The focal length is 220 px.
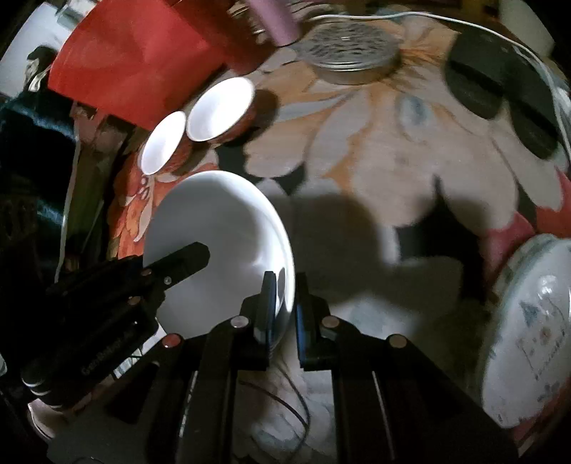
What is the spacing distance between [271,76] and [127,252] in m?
0.42

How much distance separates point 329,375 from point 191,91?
518mm

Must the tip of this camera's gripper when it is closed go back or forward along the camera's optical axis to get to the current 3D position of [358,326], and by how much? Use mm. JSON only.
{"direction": "forward", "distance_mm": 54}

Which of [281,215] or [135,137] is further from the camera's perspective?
[135,137]

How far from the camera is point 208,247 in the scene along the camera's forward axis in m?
0.15

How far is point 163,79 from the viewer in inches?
11.34

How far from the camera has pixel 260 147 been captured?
269mm

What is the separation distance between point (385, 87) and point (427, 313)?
26.3 cm

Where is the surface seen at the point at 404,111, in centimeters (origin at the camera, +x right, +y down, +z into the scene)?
(14.3, -13.7, 20.0)

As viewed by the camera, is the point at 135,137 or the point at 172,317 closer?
the point at 172,317

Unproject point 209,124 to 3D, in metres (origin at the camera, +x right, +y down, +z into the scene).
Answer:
(-0.109, -0.154, 0.289)

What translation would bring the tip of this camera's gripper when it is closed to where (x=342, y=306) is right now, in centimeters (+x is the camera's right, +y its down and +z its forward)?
(5.6, 3.8, 6.5)

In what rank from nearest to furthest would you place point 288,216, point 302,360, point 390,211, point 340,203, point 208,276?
point 302,360, point 208,276, point 390,211, point 340,203, point 288,216

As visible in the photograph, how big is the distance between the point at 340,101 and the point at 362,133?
2.30 inches

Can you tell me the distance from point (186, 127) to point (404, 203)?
0.30 m

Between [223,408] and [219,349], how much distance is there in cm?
2.3

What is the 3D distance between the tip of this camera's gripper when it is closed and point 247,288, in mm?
37

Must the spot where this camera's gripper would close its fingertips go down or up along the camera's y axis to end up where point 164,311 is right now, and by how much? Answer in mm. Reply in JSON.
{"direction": "down", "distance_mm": 19}

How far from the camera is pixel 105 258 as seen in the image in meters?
0.41

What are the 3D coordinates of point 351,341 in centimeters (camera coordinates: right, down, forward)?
(2.4, 3.9, 6.6)

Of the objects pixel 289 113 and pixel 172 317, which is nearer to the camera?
pixel 172 317

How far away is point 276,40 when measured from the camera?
0.29 m

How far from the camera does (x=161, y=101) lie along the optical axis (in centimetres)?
33.2

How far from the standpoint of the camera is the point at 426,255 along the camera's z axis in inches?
6.73

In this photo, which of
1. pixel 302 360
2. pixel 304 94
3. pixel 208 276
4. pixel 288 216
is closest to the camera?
pixel 302 360

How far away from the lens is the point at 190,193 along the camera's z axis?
12.5 centimetres

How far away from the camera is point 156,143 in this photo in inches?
12.62
